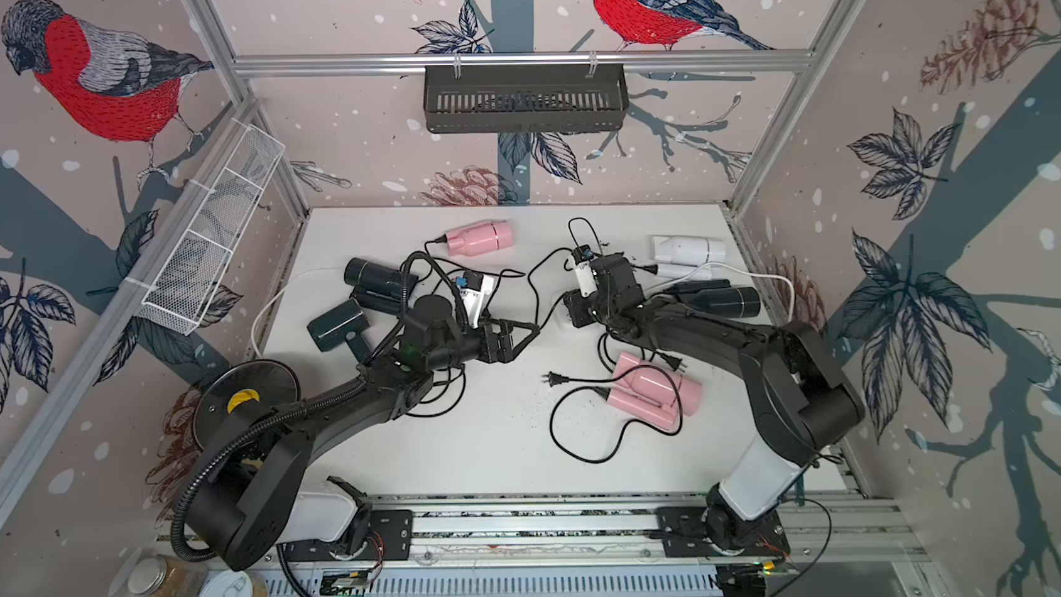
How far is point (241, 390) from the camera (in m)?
0.767
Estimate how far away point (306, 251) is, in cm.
116.5
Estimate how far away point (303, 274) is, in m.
1.083
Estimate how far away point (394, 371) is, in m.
0.642
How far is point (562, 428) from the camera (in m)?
0.861
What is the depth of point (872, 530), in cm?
76.0
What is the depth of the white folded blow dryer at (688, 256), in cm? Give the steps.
Edges: (651, 256), (725, 256)
Real span ≈ 17.0 cm
Span in the image = 725 - 651 = 74 px
Focal length ≈ 460 px
Depth = focal length * real span / span in the image = 460 * 17.0 / 74 = 105.7 cm
